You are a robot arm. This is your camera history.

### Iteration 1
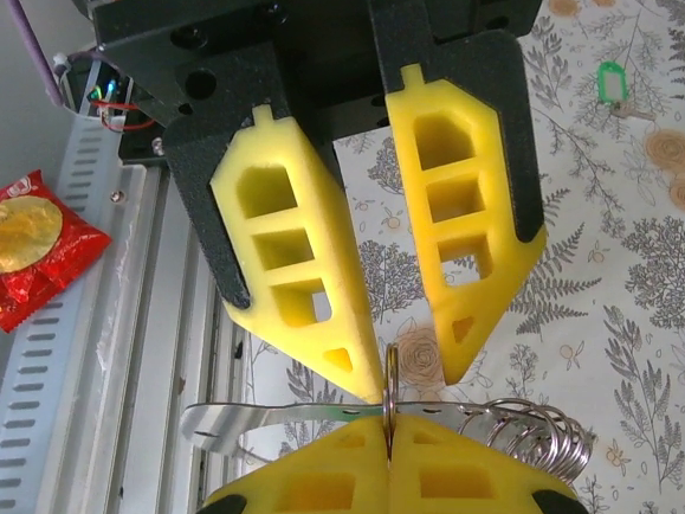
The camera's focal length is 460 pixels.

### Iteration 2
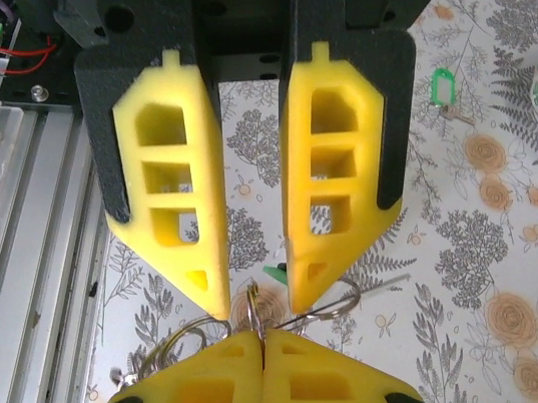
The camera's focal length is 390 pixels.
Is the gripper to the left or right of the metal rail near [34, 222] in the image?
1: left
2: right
2
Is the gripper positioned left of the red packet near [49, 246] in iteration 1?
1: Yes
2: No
2
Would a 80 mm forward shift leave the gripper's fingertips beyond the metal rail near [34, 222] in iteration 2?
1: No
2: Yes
1
